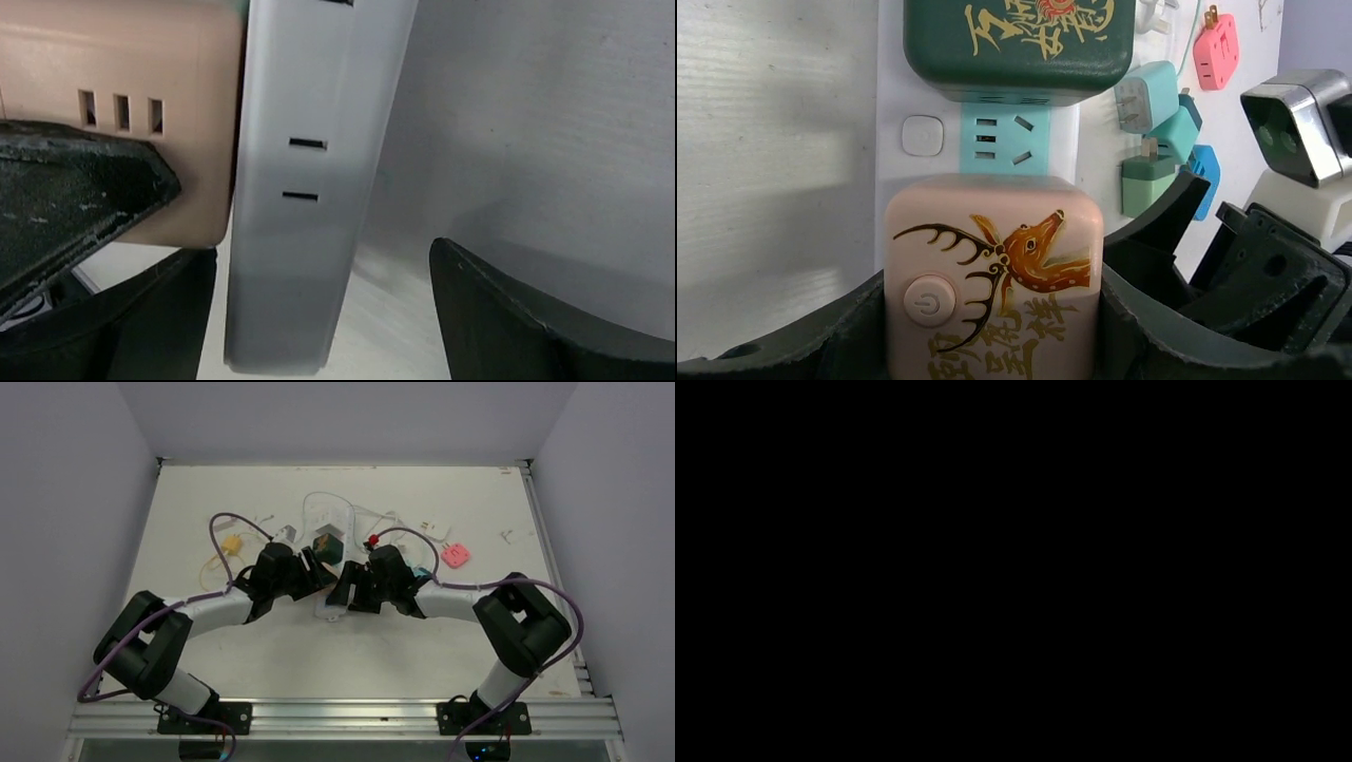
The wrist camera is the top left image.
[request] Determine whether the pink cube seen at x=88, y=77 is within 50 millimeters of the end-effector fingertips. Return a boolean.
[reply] false
